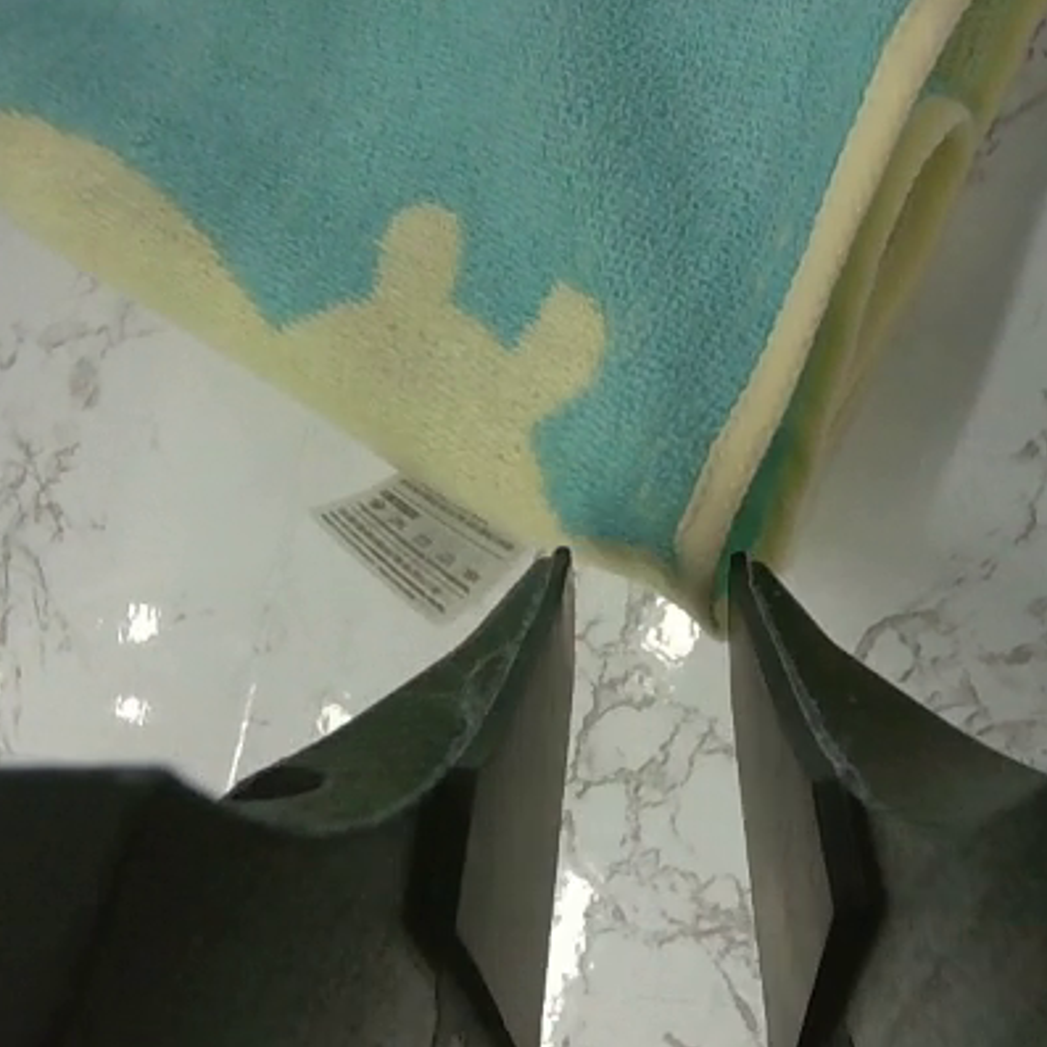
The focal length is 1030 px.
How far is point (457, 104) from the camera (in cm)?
16.8
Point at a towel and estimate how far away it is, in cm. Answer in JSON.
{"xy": [541, 135], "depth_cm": 16.0}
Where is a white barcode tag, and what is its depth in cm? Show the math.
Pixel: (431, 547)
Opposite edges: (365, 492), (485, 592)
Span in pixels = sqrt((485 - 365)^2 + (592 - 492)^2) = 156 px
Physical span ≈ 2.7 cm
Distance = focal length * physical span / span in pixels = 1030 * 2.7 / 156 = 17.8 cm
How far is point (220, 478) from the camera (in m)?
0.25
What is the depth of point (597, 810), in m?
0.21
